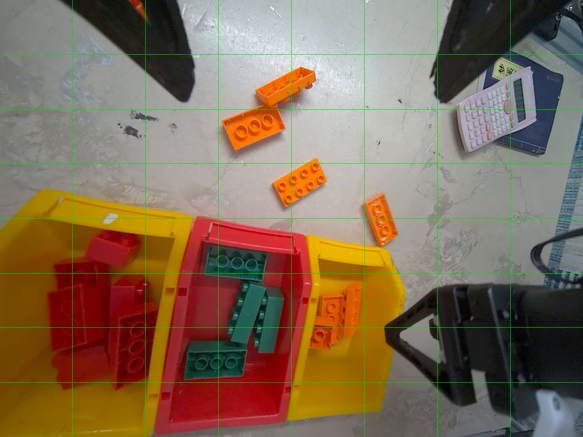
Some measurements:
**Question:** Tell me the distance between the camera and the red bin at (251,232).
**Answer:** 27.3 centimetres.

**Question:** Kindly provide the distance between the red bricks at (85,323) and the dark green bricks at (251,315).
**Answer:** 14.2 centimetres.

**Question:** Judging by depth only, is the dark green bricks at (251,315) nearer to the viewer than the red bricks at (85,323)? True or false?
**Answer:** False.

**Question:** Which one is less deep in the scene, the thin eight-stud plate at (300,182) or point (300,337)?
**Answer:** Point (300,337).

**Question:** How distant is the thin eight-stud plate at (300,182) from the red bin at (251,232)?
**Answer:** 8.5 centimetres.

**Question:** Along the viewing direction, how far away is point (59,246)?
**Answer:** 25.0 centimetres.

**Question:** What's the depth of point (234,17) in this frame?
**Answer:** 28.0 centimetres.

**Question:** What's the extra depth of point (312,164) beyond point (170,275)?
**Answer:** 9.3 centimetres.

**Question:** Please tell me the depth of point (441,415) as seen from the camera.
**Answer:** 42.5 centimetres.

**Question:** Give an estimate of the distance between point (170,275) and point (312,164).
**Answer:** 19.0 centimetres.

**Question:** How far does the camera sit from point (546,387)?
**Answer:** 12.6 centimetres.

